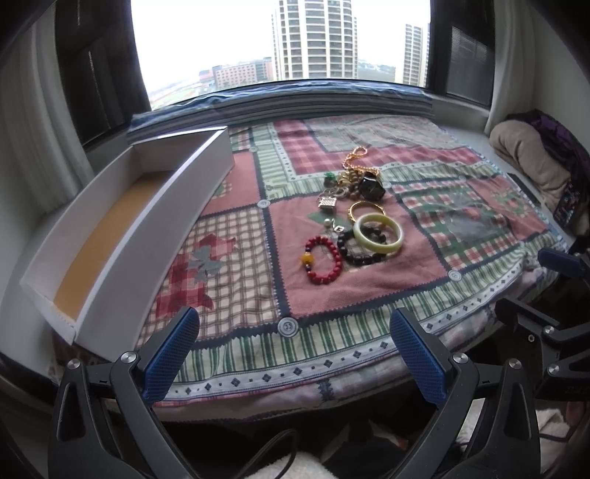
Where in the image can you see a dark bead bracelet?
[356, 254]

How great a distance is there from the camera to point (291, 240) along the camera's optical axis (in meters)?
0.34

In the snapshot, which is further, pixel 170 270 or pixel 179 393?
pixel 170 270

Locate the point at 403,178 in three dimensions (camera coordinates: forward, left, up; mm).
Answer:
(442, -240, 143)

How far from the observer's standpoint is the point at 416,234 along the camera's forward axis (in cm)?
33.0

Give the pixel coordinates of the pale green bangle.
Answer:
(377,233)

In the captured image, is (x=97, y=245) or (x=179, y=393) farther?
(x=97, y=245)

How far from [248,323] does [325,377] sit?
10.4 centimetres

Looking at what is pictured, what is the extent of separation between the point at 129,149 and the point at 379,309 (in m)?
0.68

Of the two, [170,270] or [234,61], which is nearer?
[170,270]

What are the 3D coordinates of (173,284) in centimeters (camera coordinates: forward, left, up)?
(29.7, 17.4, -5.8)

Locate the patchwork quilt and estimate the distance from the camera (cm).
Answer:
(229, 258), 32.3 cm

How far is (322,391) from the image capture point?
0.20 m

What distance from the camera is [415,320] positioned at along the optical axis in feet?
0.30

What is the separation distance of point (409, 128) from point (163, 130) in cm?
85.5

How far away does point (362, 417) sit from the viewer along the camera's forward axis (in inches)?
10.76

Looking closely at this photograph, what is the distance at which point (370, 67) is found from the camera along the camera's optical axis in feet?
2.35

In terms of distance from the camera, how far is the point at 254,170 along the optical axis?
48.8 cm

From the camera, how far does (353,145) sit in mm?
554

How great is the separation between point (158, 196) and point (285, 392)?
0.30 meters
